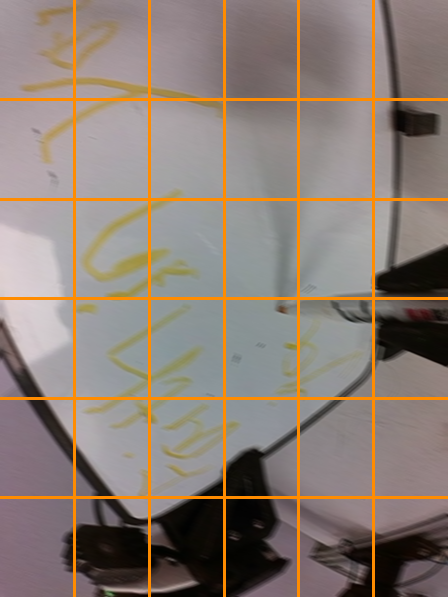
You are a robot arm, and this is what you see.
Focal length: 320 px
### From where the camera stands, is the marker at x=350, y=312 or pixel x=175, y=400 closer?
The marker at x=350, y=312, it seems.

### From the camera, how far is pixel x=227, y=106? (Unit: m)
Somewhere near 0.099m.

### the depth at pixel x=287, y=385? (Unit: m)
That's 0.175m.

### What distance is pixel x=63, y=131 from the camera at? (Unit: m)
Roughly 0.074m from the viewpoint.

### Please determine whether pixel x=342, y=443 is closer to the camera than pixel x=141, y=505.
no

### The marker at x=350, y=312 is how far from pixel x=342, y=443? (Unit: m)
Looks like 0.300m.

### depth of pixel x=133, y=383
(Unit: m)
It's 0.118m away.

